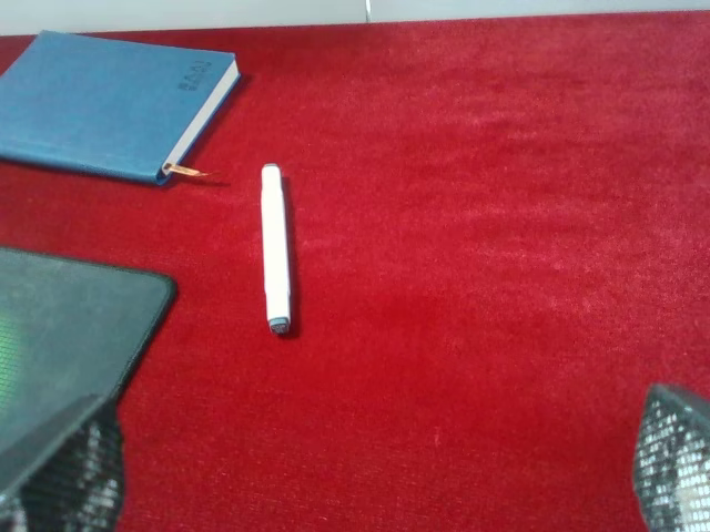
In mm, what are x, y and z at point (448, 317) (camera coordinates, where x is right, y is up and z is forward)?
(59, -33, 436)

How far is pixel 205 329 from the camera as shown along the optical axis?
0.447 m

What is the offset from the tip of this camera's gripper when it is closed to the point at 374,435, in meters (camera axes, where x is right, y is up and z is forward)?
(0.007, -0.067, 0.269)

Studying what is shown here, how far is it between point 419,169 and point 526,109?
0.111 metres

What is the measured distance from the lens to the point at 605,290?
0.438 meters

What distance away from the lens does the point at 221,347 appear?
0.437 m

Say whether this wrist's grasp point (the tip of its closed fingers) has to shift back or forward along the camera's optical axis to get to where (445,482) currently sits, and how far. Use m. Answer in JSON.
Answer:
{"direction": "forward", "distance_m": 0.249}

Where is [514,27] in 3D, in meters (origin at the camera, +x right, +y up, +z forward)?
(0.146, 0.224, 0.637)

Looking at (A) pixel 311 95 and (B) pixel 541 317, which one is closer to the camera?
(B) pixel 541 317

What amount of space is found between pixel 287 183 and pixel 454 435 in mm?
242

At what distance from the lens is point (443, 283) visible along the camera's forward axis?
45.3 centimetres

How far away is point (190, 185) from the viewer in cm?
53.7

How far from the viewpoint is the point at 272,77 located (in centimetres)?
62.1

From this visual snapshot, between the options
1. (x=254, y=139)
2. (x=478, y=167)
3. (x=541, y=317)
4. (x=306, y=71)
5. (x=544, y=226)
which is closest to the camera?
(x=541, y=317)

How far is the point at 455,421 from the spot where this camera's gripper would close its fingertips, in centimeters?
28.2

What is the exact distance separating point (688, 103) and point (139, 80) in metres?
0.462

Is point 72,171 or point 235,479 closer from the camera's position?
point 235,479

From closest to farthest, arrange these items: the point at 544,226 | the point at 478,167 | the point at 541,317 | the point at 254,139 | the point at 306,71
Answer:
the point at 541,317 < the point at 544,226 < the point at 478,167 < the point at 254,139 < the point at 306,71

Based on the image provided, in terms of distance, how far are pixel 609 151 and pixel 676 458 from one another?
1.459 ft

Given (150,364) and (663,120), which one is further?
(663,120)

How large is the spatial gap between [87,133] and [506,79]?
1.169 ft

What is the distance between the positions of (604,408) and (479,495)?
89mm

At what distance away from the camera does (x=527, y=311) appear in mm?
434

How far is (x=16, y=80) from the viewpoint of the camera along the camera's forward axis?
2.029 feet

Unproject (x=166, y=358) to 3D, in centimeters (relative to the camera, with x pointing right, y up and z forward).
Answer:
(-12.2, -5.9, 43.6)

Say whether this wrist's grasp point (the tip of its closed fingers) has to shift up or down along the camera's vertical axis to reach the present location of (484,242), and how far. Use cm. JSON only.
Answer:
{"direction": "up", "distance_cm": 4.7}

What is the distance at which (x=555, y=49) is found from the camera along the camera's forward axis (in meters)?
0.610
